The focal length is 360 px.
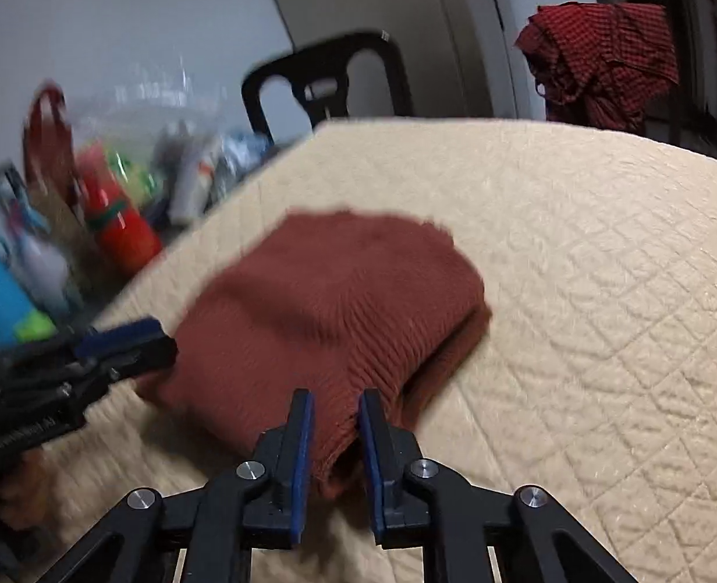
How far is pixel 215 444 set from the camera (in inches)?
7.16

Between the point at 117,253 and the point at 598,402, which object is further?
the point at 117,253

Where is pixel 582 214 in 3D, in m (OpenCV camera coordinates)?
(0.180, -0.064, 0.245)

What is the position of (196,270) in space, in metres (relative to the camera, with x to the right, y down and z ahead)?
(-0.168, -0.024, 0.349)

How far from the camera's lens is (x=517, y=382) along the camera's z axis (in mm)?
162

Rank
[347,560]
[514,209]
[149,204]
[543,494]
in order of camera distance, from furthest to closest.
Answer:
[149,204]
[514,209]
[347,560]
[543,494]

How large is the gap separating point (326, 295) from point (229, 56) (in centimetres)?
107.3

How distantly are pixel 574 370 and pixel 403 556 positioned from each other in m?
0.120

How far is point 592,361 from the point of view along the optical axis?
0.510 feet

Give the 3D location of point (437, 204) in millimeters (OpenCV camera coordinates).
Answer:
(71, -78, 309)

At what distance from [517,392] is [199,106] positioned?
51.0cm

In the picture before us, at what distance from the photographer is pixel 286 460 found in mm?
79

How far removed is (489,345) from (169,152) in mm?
564

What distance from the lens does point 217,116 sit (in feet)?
1.540

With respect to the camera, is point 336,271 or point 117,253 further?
point 117,253

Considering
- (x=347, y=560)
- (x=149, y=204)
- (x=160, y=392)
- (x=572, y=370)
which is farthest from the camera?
(x=149, y=204)

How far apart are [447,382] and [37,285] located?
0.565m

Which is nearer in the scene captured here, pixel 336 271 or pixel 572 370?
pixel 572 370

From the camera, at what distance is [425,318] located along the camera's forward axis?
0.526 ft

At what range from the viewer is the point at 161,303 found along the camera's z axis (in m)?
0.323

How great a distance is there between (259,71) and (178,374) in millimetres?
782

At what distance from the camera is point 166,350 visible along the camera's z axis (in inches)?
6.85

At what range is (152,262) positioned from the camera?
0.407 meters
